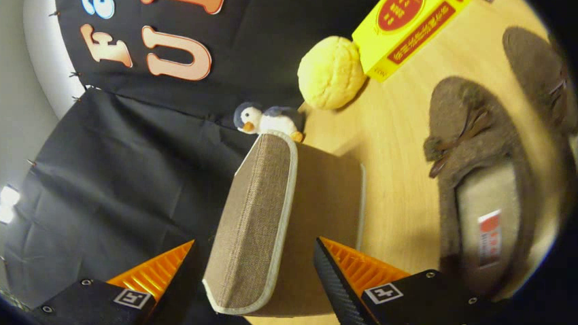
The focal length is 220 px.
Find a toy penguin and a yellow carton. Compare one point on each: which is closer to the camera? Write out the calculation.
Toy penguin: at (256, 121), depth ~ 62.6 cm
Yellow carton: at (404, 14), depth ~ 22.8 cm
Compare the depths: 22.8 < 62.6
Answer: yellow carton
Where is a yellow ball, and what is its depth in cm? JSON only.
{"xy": [331, 77], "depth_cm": 35.2}
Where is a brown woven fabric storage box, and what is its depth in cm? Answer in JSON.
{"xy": [295, 196], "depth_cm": 24.8}
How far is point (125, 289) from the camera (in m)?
0.065
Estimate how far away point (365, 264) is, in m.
0.096
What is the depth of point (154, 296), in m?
0.069
